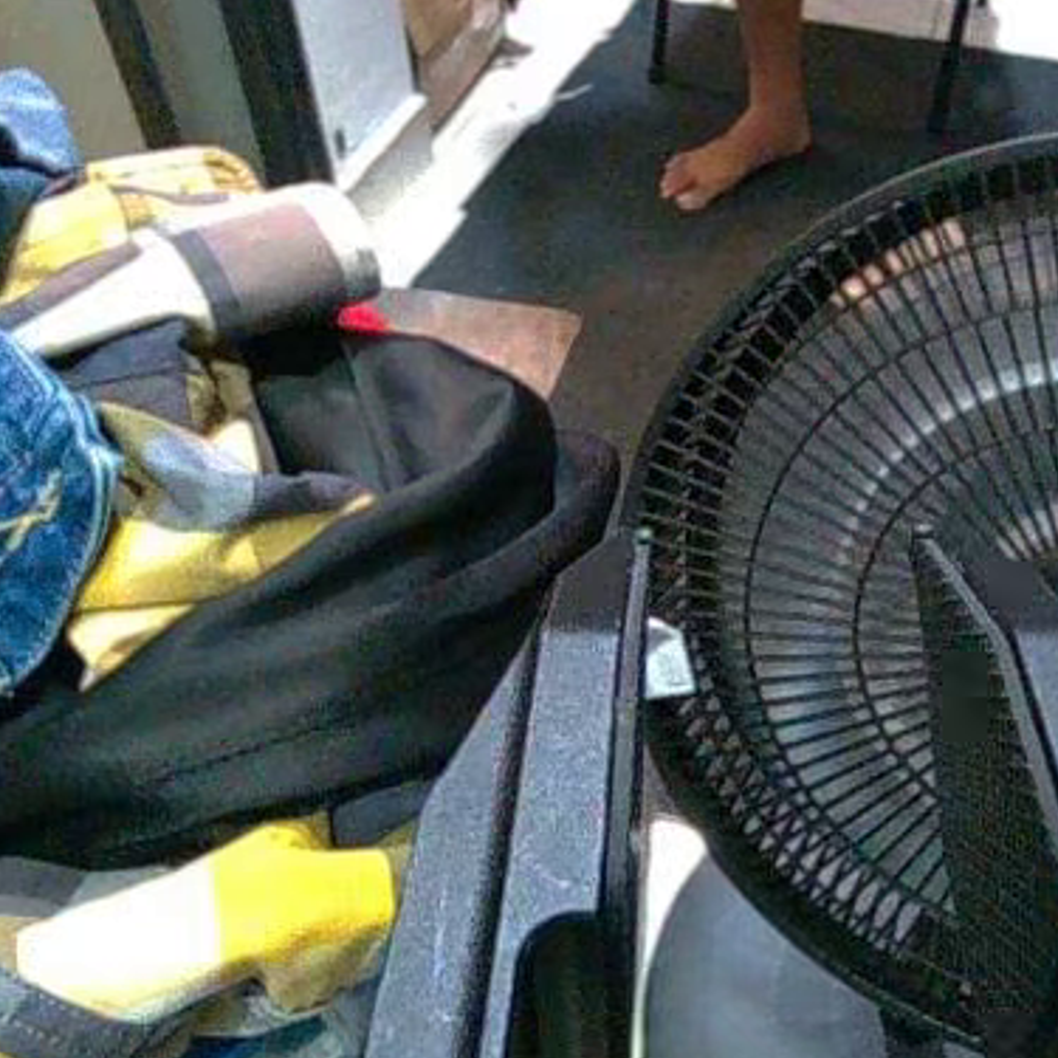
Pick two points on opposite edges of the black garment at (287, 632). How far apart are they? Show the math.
True size ≈ 14.5 cm
Opposite edges: (111, 865), (488, 368)
Apparent size = √((488 − 111)² + (865 − 368)²) = 624 px
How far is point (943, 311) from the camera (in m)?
0.382
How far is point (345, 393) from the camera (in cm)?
32.2
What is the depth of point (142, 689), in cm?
22.2
